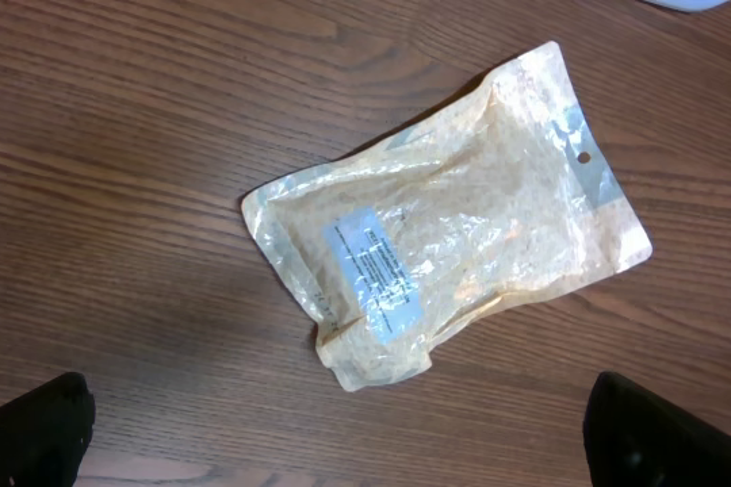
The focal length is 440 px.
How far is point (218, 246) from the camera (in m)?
0.26
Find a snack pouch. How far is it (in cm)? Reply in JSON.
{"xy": [437, 230], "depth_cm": 26.1}
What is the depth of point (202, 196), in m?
0.26
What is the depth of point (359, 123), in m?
0.28
